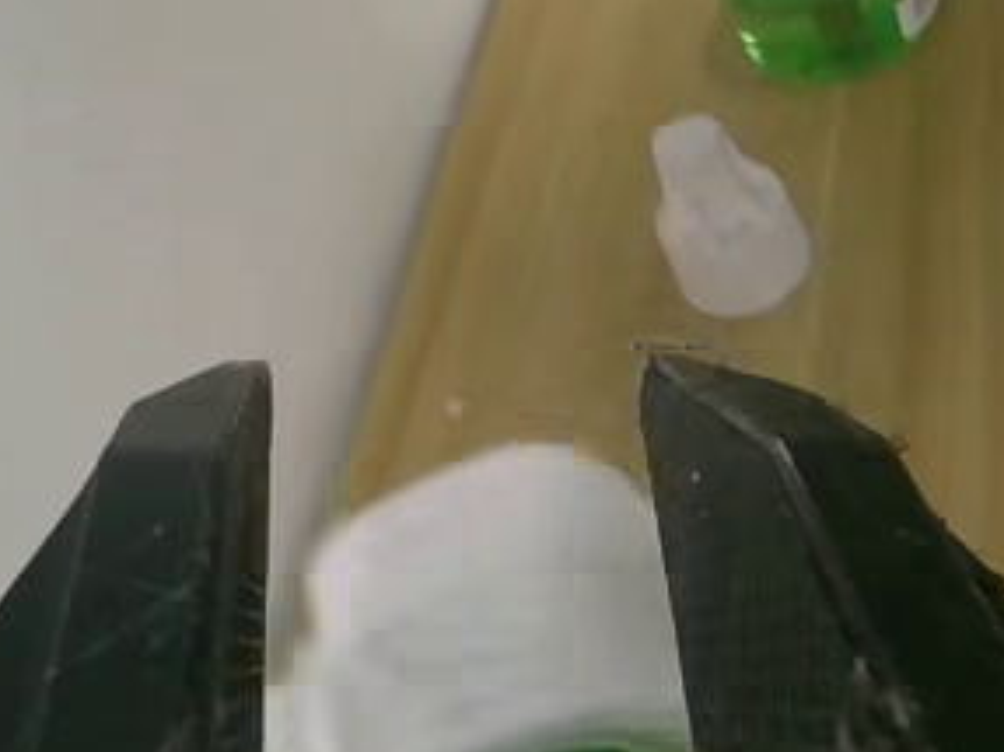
Operator: In the camera image, which way does the gripper travel when it goes straight from the heater over to the loose white cap at (729, 215): left or right?
Robot: Right
Operator: If a detector's box for the loose white cap at (729, 215) landed squarely on the heater, is the box displaced to the right or left of where it belongs?
Robot: Left
